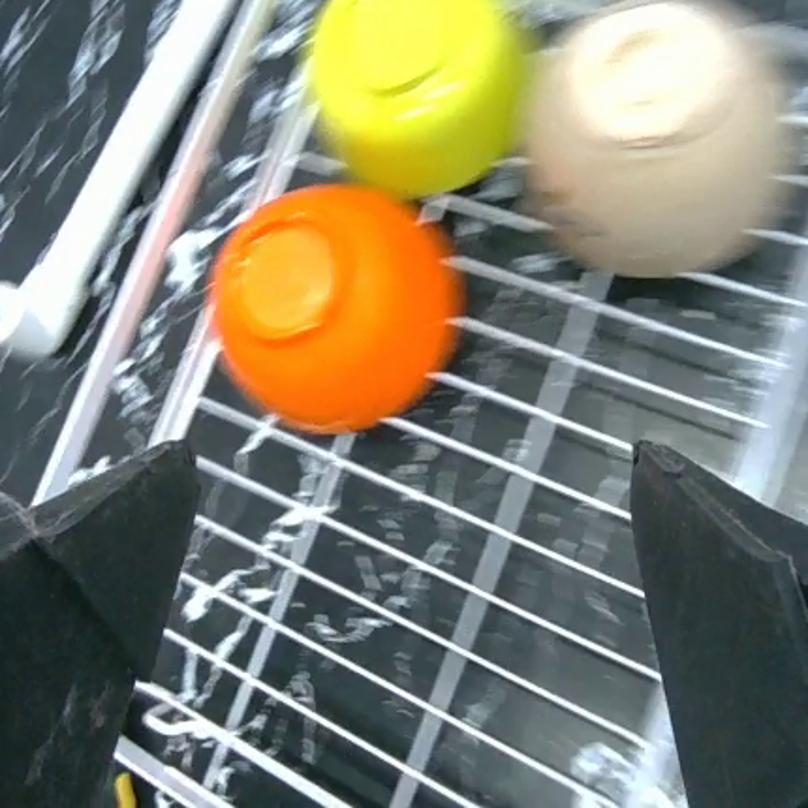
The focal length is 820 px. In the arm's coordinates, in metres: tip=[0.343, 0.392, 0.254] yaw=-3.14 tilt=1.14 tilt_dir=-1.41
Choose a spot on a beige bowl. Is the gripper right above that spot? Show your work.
Beige bowl: pixel (654, 132)
Going straight down, the gripper lands at: (603, 520)
Offset right in the picture ≈ 0.041 m
Offset up in the picture ≈ 0.132 m
Picture right, in the arm's axes = (cos(yaw), sin(yaw)) = (cos(-3.14), sin(-3.14)) = (-1.000, -0.002)
Picture up, in the arm's axes = (-sin(yaw), cos(yaw)) = (0.002, -1.000)
Move = offset right × picture right + offset up × picture up = 0.041 × (-1.000, -0.002) + 0.132 × (0.002, -1.000) = (-0.041, -0.132) m
Target = tip + move = (0.343, 0.392) + (-0.041, -0.132) = (0.302, 0.260) m
Length of the move = √((-0.041)² + (-0.132)²) = 0.138 m
Lined up (within 0.02 m)? 0.138 ≥ 0.02, so no
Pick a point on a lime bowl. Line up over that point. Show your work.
Lime bowl: pixel (414, 72)
Going straight down, the gripper lands at: (603, 520)
Offset right in the picture ≈ -0.055 m
Offset up in the picture ≈ 0.183 m
Picture right, in the arm's axes = (cos(yaw), sin(yaw)) = (cos(-3.14), sin(-3.14)) = (-1.000, -0.002)
Picture up, in the arm's axes = (-sin(yaw), cos(yaw)) = (0.002, -1.000)
Move = offset right × picture right + offset up × picture up = -0.055 × (-1.000, -0.002) + 0.183 × (0.002, -1.000) = (0.055, -0.183) m
Target = tip + move = (0.343, 0.392) + (0.055, -0.183) = (0.398, 0.209) m
Length of the move = √(0.055² + (-0.183)²) = 0.191 m
Lined up to begin with (within 0.02 m)? 0.191 ≥ 0.02, so no
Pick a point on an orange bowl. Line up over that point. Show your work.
Orange bowl: pixel (331, 305)
Going straight down, the gripper lands at: (603, 520)
Offset right in the picture ≈ -0.089 m
Offset up in the picture ≈ 0.083 m
Picture right, in the arm's axes = (cos(yaw), sin(yaw)) = (cos(-3.14), sin(-3.14)) = (-1.000, -0.002)
Picture up, in the arm's axes = (-sin(yaw), cos(yaw)) = (0.002, -1.000)
Move = offset right × picture right + offset up × picture up = -0.089 × (-1.000, -0.002) + 0.083 × (0.002, -1.000) = (0.089, -0.083) m
Target = tip + move = (0.343, 0.392) + (0.089, -0.083) = (0.432, 0.309) m
Length of the move = √(0.089² + (-0.083)²) = 0.122 m
Lined up to begin with (within 0.02 m)? 0.122 ≥ 0.02, so no
